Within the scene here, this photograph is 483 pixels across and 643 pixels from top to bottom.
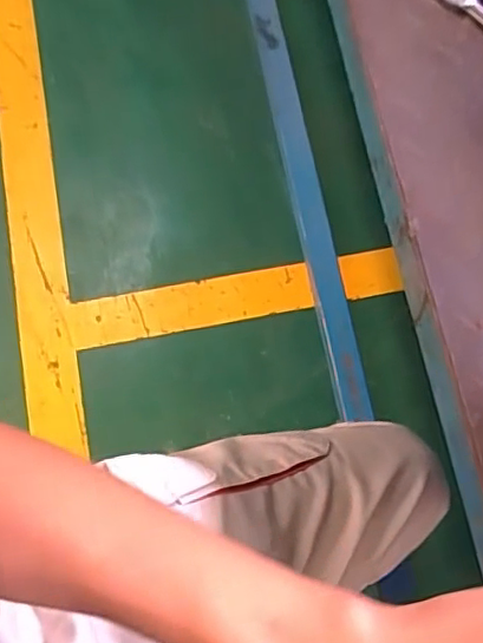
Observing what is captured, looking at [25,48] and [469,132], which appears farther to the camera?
[25,48]

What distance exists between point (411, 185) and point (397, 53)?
0.329 ft

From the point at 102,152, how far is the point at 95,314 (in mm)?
342

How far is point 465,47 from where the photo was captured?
0.476 meters

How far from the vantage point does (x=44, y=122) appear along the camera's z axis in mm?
1342

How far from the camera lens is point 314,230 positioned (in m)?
0.918

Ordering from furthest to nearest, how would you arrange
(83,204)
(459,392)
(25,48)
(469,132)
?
1. (25,48)
2. (83,204)
3. (469,132)
4. (459,392)

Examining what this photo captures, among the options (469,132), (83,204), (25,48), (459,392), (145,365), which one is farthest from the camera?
(25,48)

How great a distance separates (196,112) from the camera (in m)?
1.337

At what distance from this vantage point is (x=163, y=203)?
4.085ft

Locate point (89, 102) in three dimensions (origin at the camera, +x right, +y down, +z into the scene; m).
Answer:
(-0.283, -0.406, 1.353)

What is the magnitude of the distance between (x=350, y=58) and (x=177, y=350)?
702mm

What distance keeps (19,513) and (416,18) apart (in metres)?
0.412

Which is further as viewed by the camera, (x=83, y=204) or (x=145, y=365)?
(x=83, y=204)

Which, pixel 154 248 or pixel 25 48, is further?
pixel 25 48

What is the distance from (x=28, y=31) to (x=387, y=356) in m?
0.930

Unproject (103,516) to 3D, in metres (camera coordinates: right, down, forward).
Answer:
(-0.059, 0.083, 0.282)

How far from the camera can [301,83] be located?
127.0 centimetres

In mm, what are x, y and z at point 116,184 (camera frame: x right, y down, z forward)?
(-223, -241, 1271)

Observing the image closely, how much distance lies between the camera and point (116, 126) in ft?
4.348

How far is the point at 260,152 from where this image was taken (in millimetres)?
1273

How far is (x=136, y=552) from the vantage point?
0.891ft

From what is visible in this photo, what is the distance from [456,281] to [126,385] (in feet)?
2.547
